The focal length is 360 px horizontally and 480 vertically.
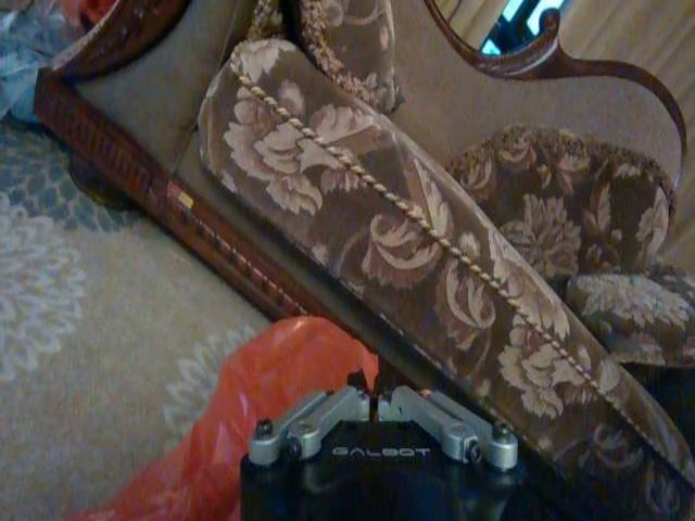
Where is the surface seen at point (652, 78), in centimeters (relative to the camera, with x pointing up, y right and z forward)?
(56.3, 121.7, 143.6)

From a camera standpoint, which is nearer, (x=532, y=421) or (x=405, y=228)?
(x=405, y=228)

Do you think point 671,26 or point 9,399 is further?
point 671,26

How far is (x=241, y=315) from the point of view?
83.8 cm

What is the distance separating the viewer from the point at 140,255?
30.10 inches

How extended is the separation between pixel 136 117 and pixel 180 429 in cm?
45.4

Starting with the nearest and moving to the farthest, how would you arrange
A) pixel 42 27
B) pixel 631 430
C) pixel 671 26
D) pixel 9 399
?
pixel 9 399
pixel 42 27
pixel 631 430
pixel 671 26

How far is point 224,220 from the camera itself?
0.751m

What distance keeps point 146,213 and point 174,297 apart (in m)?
0.204

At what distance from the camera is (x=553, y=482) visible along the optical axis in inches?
31.12

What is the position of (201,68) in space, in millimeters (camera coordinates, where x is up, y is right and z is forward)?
(266, -278, 644)

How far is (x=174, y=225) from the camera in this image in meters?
0.751

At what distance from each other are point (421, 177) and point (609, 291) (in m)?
0.838

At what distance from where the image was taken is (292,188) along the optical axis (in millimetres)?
628

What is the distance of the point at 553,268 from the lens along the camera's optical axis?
1.268 meters

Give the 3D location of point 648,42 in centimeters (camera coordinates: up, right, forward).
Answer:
(84.8, 151.8, 181.4)

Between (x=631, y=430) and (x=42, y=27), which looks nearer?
(x=42, y=27)

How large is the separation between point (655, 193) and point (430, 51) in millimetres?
925

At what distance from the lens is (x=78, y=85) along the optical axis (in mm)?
676

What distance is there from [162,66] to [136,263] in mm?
308

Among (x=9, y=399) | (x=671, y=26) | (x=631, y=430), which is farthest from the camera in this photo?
(x=671, y=26)

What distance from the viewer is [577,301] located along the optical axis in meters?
1.159

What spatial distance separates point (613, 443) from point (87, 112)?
3.979 feet
